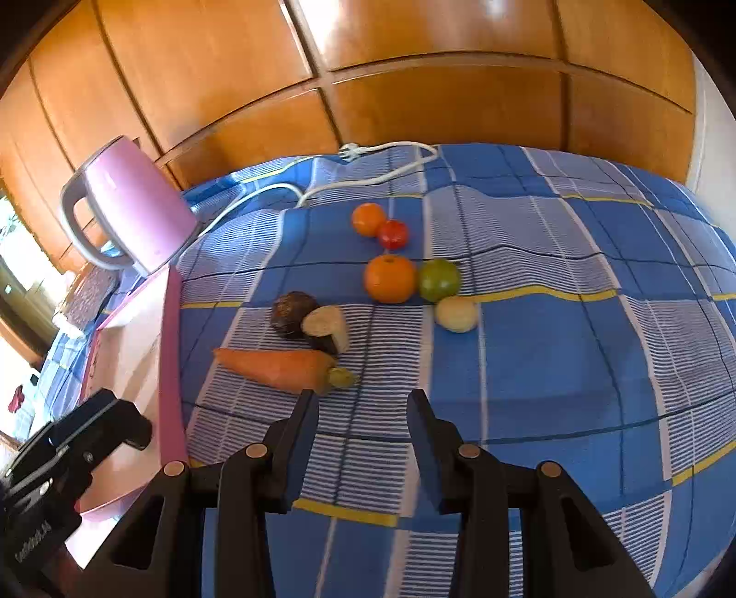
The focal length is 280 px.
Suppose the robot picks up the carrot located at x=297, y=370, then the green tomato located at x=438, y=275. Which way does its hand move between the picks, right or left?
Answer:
Right.
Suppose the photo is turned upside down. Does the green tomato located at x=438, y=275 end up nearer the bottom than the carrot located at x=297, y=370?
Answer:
Yes.
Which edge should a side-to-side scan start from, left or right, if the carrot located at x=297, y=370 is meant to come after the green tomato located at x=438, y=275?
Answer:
Right.
